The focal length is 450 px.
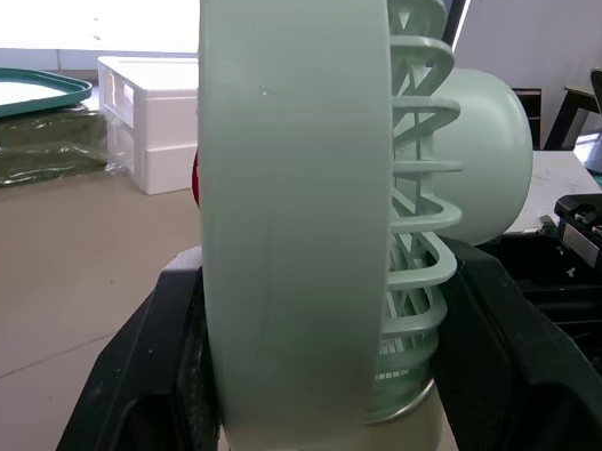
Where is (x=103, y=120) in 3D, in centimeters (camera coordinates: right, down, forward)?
(-18.7, -10.0, 42.1)

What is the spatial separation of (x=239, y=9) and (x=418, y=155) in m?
0.039

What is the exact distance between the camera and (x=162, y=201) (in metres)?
0.414

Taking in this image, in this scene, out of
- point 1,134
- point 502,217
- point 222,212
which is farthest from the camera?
point 1,134

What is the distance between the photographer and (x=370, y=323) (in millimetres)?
62

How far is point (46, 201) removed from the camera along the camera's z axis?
1.245 ft

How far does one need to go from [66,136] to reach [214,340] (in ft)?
1.294

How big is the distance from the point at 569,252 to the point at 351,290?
11.6 cm

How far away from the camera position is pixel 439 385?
0.270 feet

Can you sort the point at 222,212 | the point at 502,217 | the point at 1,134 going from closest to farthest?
the point at 222,212
the point at 502,217
the point at 1,134

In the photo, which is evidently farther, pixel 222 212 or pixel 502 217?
pixel 502 217

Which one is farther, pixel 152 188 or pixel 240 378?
pixel 152 188

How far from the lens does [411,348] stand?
0.247 ft

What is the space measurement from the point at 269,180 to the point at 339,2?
0.087ft

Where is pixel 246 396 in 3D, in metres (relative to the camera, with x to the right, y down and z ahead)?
(-0.008, 0.025, 0.067)

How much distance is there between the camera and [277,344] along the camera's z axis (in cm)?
6.2

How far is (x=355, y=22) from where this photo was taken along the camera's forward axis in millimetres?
61

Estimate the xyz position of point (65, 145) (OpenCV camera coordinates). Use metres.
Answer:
(-0.207, -0.071, 0.392)

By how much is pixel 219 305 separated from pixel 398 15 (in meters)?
0.055

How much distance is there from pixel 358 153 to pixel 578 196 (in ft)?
0.405

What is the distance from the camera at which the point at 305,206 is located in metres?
0.059

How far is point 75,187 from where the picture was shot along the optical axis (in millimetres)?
407

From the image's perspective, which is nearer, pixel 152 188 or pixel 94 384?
pixel 94 384
